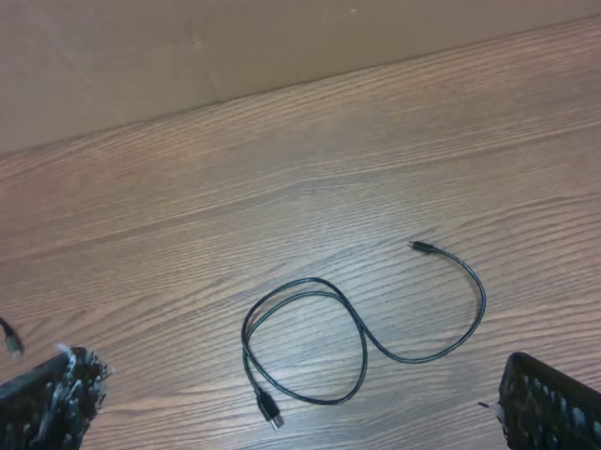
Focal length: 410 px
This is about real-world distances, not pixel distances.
How far do you reckon the spot at <505, 48> is from the spot at <14, 275>?
Answer: Approx. 746 millimeters
Depth estimate for the spot at <49, 414>, please.
Answer: Approx. 75 millimeters
Depth of the spot at <505, 48> from the viewer?
Answer: Approx. 578 millimeters
Let me know the depth of the spot at <329, 140>.
Answer: Approx. 556 millimeters
how far away is the spot at <39, 249> from the camera in this shot
Answer: Approx. 543 millimeters
